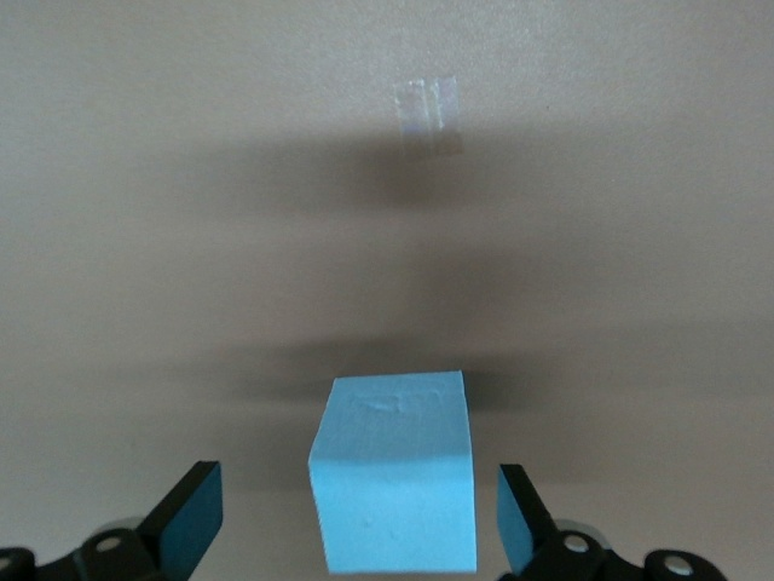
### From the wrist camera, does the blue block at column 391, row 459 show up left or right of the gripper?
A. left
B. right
B.

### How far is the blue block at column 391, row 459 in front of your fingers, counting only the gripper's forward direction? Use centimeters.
1.2 centimeters

